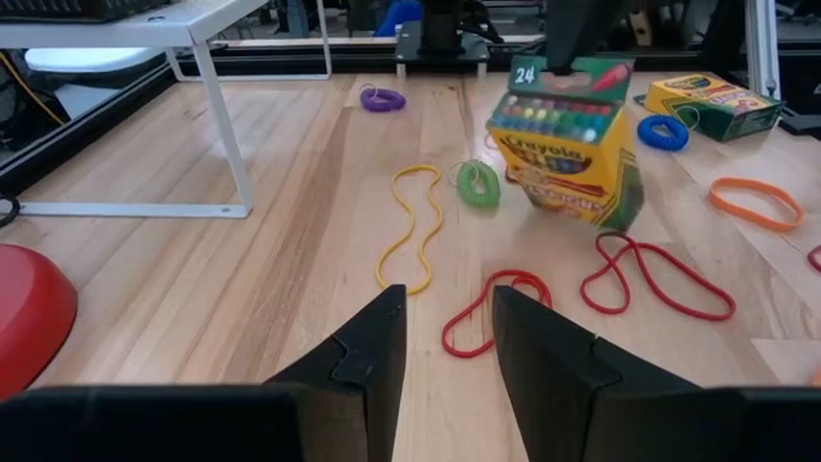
Which side would I find the yellow-and-green crayon box seen at (557, 123) on relative to my fingers, left or right? -> right
Would moving the gripper 6 centimetres in its pointing direction leave it still before the yellow-and-green crayon box seen at (557, 123)? -> yes
